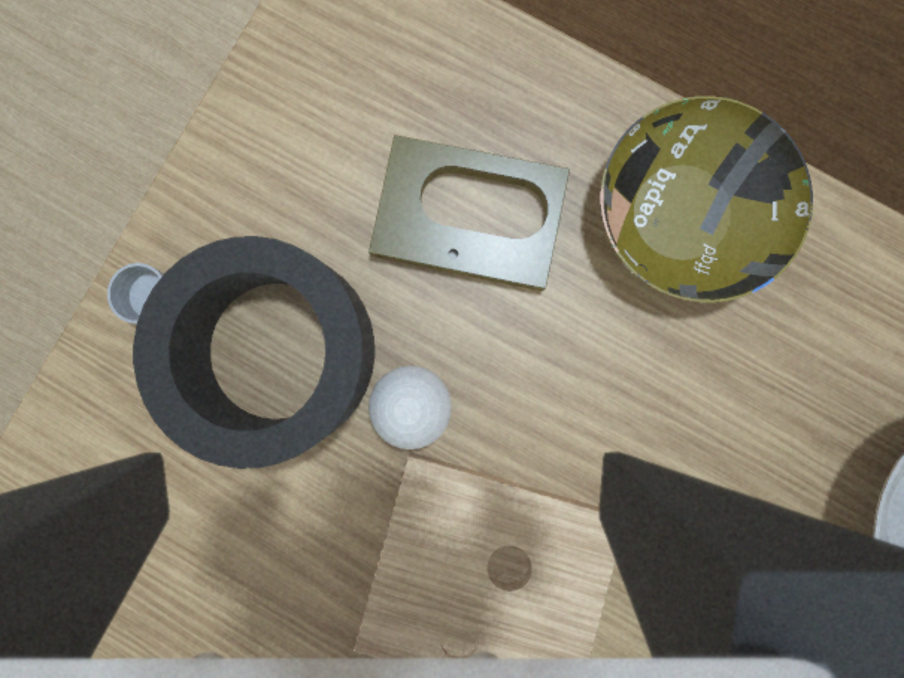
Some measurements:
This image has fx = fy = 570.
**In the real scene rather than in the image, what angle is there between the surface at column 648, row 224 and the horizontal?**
Approximately 0°.

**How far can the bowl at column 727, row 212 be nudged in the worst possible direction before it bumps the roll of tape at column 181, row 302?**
Approximately 13.0 centimetres.

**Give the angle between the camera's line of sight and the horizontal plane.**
Approximately 89°.

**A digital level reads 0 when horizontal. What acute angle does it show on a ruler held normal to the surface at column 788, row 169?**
Approximately 28°.

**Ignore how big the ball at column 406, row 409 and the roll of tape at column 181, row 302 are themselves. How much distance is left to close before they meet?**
Approximately 0.5 centimetres.

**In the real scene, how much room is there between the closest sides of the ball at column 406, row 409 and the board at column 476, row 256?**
Approximately 5.4 centimetres.

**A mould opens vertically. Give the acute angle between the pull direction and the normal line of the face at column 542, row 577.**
Approximately 0°.

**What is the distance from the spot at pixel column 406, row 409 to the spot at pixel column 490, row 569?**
Approximately 10.7 centimetres.

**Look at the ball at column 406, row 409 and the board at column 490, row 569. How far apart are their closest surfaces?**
Approximately 0.7 centimetres.

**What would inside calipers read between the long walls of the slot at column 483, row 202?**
Approximately 3.3 centimetres.

